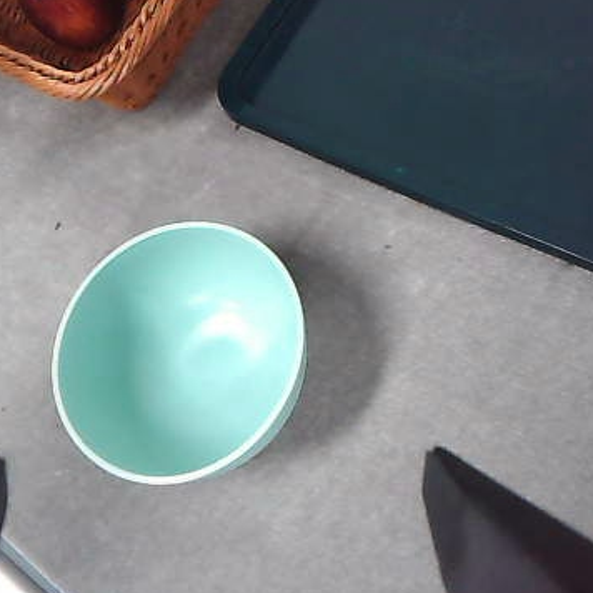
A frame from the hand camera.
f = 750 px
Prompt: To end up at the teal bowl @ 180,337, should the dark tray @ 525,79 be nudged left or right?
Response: Left.

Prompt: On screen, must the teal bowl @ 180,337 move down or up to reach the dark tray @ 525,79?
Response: Up.

